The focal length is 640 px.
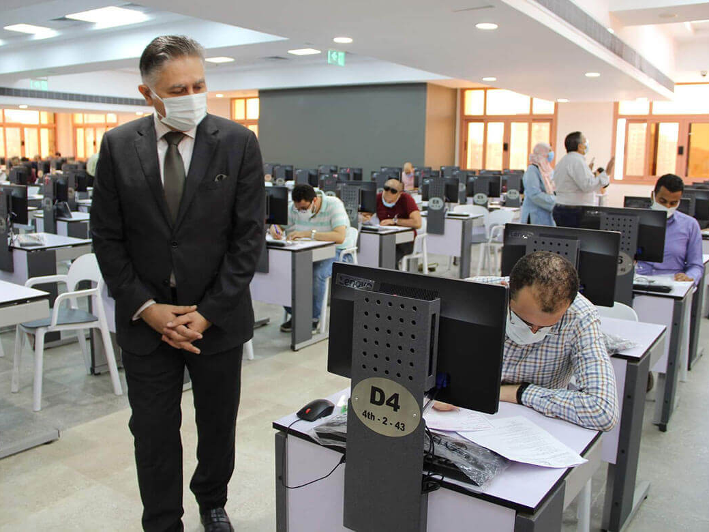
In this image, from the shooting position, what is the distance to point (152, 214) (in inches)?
73.2

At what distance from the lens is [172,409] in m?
2.02

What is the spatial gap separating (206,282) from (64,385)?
2556 mm

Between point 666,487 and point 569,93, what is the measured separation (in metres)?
10.5

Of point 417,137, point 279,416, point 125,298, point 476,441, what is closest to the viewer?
point 476,441

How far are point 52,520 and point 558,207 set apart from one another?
4.60 m

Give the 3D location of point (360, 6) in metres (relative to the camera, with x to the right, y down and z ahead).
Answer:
(0.05, -2.14, 5.27)

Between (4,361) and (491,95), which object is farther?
(491,95)

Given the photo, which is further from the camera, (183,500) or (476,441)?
(183,500)

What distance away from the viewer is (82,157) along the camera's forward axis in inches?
1090

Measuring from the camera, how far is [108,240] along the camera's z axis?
1.89m

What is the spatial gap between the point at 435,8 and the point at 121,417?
4047 millimetres

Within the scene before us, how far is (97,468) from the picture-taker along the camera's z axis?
2956mm

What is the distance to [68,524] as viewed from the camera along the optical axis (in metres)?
2.52

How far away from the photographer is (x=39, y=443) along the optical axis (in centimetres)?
316

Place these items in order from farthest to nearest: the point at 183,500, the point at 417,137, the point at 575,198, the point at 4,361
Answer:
the point at 417,137 > the point at 575,198 > the point at 4,361 > the point at 183,500

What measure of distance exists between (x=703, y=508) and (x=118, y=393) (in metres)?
3.14

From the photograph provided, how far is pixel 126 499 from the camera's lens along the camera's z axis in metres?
2.70

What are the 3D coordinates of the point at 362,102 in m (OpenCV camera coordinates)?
(0.20, -4.23, 16.53)

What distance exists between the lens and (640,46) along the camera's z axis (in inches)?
393

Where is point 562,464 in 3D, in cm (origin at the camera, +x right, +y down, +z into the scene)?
(49, 47, 152)

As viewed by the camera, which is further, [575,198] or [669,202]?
[575,198]

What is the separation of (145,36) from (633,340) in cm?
970
